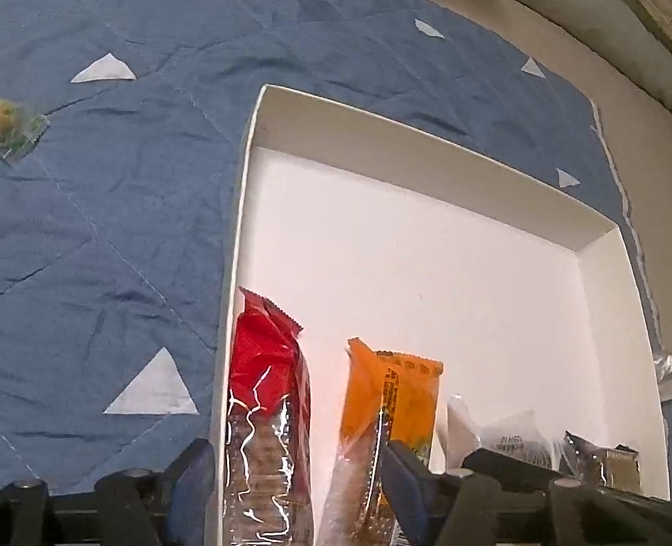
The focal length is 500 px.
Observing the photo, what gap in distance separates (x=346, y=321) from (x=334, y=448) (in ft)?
0.242

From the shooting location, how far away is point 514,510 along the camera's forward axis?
87 mm

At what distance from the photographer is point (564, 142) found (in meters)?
0.535

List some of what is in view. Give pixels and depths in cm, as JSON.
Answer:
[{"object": "quilt", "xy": [33, 249], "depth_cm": 22.7}]

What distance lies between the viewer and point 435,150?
1.102 feet

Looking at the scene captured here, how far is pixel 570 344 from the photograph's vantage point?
0.372 metres

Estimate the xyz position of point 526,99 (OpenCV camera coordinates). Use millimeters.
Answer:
(224, -207, 533)

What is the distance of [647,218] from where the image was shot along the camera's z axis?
1.964 ft

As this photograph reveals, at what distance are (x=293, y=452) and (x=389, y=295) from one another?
0.137 metres

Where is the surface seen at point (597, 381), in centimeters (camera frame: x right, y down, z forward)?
(22.2, 8.4, 37.1)

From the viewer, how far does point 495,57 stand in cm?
54.6

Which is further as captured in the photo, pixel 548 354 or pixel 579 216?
pixel 579 216

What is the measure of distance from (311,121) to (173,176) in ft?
0.305

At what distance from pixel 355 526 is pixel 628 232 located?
491 millimetres

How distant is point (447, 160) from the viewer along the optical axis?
0.343 m

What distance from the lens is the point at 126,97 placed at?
0.300 metres

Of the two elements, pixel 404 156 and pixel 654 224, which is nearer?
pixel 404 156
